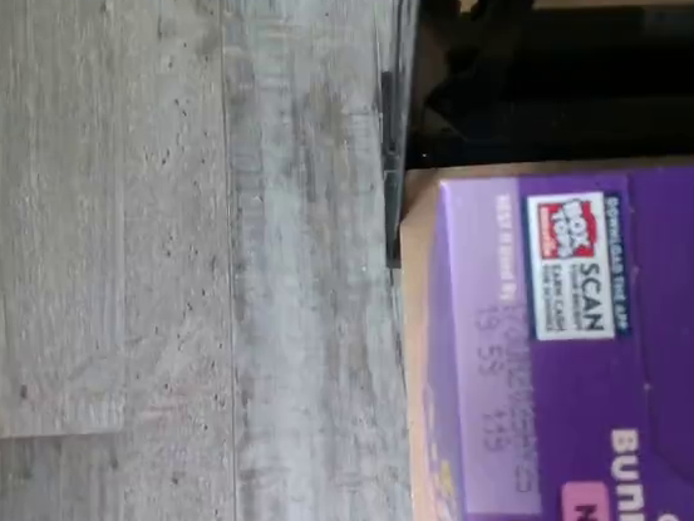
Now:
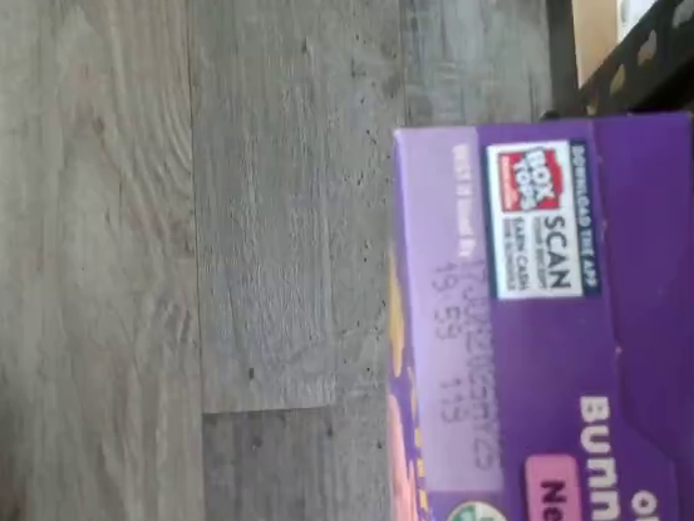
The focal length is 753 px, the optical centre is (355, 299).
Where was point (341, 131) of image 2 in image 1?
[144, 101]
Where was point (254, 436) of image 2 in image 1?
[22, 467]
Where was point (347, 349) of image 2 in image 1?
[140, 362]
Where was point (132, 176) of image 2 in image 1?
out of view
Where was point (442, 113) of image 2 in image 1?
[267, 78]
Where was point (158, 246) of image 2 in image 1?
out of view
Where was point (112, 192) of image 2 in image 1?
out of view
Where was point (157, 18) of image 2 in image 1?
out of view
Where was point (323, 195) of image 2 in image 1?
[119, 177]
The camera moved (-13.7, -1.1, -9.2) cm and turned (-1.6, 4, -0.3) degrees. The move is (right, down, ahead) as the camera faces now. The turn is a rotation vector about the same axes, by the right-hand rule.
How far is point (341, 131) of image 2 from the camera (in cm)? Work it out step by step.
Same point in image 1: (144, 101)
Lens distortion: small
Without the rotation = (144, 101) rotated by (1.6, -4, 0.3) degrees = (85, 72)
Parallax in x = 85 - 341 = -256 px
Pixels from centre = 85 - 355 = -270 px
Depth = (focal length * move right - pixels from centre * move ahead) / parallax = (753 * (-13.7) - (-270) * (-9.2)) / (-256) = (-10316.1 - 2484) / (-256) = -12800.1 / (-256) = 50.0 cm
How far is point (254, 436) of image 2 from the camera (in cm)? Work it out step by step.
Same point in image 1: (22, 467)
Lens distortion: small
Without the rotation = (22, 467) rotated by (1.6, -4, 0.3) degrees = (-42, 448)
Parallax in x = -42 - 254 = -296 px
Pixels from centre = -42 - 355 = -397 px
Depth = (focal length * move right - pixels from centre * move ahead) / parallax = (753 * (-13.7) - (-397) * (-9.2)) / (-296) = (-10316.1 - 3652.4) / (-296) = -13968.5 / (-296) = 47.2 cm
